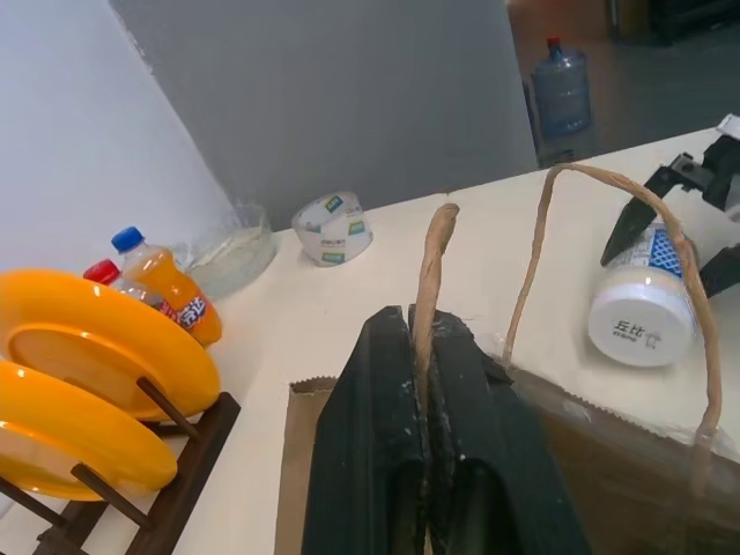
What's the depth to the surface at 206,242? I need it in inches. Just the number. 26.9
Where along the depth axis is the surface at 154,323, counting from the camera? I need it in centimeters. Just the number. 32.2
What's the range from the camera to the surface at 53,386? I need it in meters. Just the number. 0.260
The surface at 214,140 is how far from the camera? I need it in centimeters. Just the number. 72.7
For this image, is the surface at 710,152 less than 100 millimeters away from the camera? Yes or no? no
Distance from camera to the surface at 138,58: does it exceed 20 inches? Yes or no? yes
